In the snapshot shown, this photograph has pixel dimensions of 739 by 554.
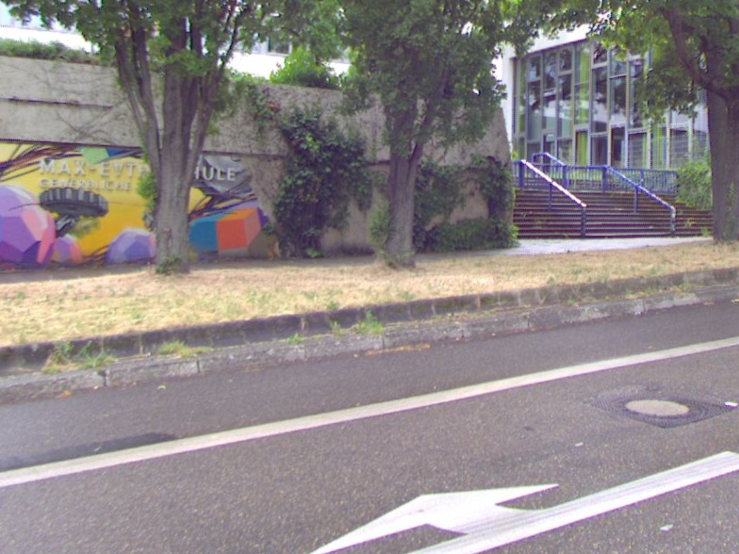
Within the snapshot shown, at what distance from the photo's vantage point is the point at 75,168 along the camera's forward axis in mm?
18226

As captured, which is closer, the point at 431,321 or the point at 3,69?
the point at 431,321

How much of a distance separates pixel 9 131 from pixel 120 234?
2740mm

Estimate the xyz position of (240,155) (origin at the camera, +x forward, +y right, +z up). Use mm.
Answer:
(19736, -2675, 2454)

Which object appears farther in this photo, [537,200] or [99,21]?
[537,200]

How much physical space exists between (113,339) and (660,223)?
23.8 meters

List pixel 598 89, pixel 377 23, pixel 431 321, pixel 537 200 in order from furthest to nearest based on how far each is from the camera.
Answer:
pixel 598 89 > pixel 537 200 > pixel 377 23 > pixel 431 321

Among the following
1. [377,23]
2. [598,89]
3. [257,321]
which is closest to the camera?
[257,321]

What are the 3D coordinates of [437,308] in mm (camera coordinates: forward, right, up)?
(10035, 743, -317)

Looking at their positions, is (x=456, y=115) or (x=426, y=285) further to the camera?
(x=456, y=115)

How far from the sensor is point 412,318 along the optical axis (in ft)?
32.0

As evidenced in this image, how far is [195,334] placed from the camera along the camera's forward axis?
8374 mm

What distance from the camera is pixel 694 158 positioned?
3212cm

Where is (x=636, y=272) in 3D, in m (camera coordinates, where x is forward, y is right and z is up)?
(12.22, 3.54, 0.05)

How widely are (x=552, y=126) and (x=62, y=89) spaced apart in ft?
110

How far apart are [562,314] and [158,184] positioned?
5938mm

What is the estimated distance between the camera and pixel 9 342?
7.49m

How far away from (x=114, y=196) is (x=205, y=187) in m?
1.84

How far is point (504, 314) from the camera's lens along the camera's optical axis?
9896mm

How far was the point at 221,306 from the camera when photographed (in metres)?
9.27

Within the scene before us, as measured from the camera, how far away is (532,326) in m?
9.97

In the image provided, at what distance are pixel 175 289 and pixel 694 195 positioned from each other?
24706mm

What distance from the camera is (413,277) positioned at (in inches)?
484
